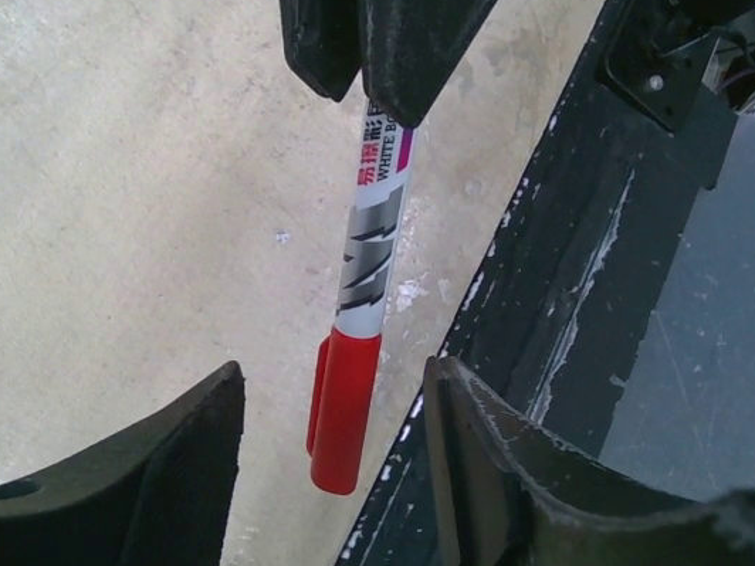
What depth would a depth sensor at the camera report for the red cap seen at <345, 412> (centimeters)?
13 cm
